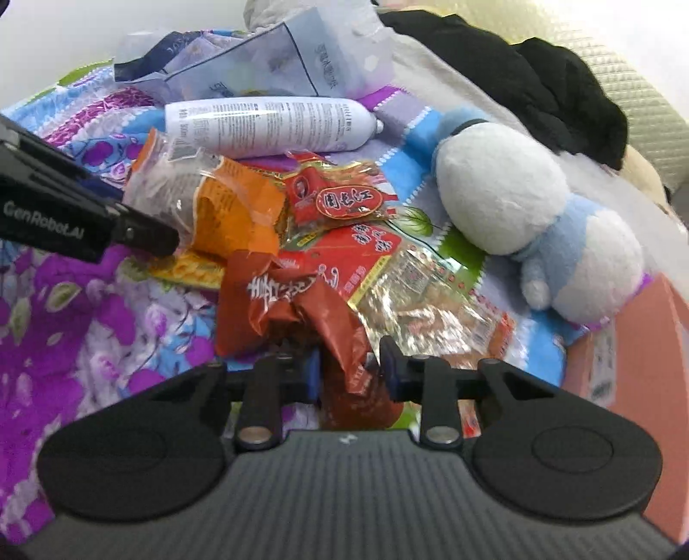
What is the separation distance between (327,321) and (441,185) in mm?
199

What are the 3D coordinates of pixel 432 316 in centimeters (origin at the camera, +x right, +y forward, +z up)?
(5.4, 20.5, -3.3)

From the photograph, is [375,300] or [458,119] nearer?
[375,300]

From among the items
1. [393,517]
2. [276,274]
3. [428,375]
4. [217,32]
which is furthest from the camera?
[217,32]

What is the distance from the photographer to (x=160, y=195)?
0.552ft

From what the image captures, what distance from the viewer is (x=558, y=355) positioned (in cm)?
22.2

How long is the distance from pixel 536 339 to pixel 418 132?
0.247 m

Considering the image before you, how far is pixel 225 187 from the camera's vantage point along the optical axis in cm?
18.1

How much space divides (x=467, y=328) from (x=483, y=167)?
0.130 meters

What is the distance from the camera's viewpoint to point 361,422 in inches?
4.73

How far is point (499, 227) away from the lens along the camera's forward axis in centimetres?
23.8

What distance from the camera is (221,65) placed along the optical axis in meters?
0.227

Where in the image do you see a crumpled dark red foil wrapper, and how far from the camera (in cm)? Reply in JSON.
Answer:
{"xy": [297, 302], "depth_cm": 12.6}

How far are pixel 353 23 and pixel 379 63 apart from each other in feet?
0.203

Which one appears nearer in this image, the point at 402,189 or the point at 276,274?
the point at 276,274

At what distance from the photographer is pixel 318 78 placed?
0.900ft

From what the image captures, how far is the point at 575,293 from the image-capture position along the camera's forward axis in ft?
0.704

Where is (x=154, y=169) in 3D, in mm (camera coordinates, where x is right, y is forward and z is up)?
(-126, 171, 63)
